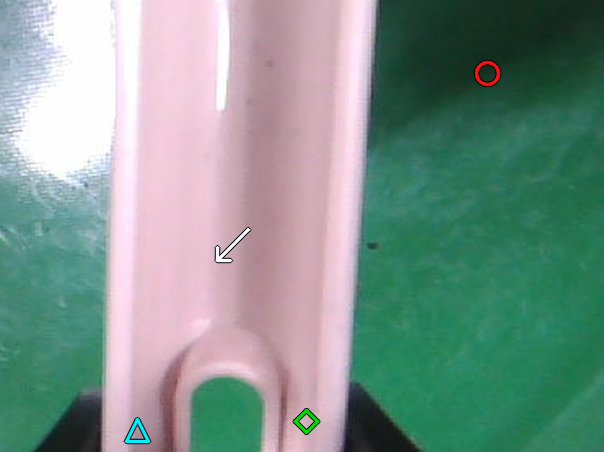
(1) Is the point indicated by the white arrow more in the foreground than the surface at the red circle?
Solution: Yes.
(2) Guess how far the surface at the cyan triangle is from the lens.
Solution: The range from the camera to the surface at the cyan triangle is 103 millimeters.
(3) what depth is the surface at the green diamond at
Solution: The distance between the camera and the surface at the green diamond comes out to 106 millimeters.
